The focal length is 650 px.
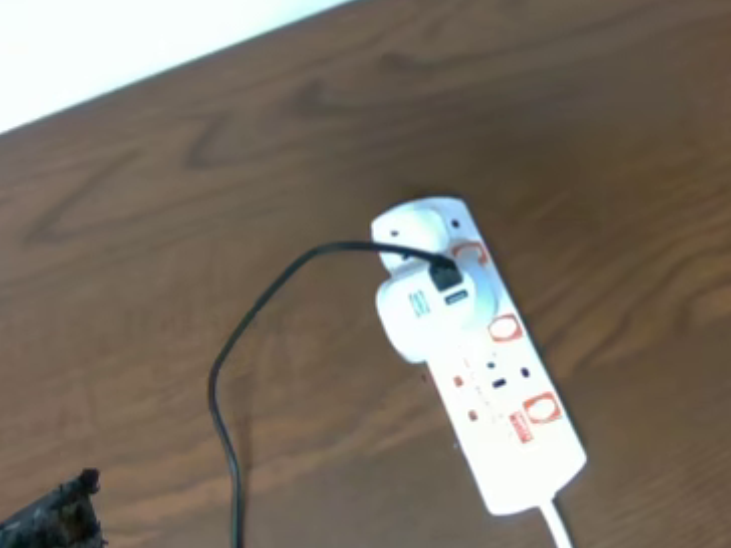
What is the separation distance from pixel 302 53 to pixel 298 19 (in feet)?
0.11

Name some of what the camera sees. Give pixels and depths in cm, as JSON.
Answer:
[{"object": "charger", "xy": [410, 316], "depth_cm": 38.4}]

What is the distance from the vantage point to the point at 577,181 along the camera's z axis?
46.9 centimetres

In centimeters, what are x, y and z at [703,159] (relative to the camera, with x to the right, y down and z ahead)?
(24.8, -8.4, 46.2)

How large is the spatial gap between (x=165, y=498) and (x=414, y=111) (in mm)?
329

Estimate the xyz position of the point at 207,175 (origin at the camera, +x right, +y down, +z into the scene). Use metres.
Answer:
(-0.120, -0.075, 0.510)

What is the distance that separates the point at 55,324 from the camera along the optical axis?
0.49 m

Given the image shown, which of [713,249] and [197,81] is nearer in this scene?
[713,249]

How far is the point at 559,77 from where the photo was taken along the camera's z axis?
1.656 feet

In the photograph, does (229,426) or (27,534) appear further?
(229,426)

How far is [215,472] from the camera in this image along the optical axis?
16.83 inches

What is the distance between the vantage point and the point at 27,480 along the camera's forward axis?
447 millimetres

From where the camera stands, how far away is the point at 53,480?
0.44 m

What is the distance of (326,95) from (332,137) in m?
0.04

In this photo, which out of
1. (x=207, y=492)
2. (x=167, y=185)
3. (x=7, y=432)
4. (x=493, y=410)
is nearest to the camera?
(x=493, y=410)

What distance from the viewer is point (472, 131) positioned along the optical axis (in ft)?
1.62

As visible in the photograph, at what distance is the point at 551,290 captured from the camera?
1.449 feet

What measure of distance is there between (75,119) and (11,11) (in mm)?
101
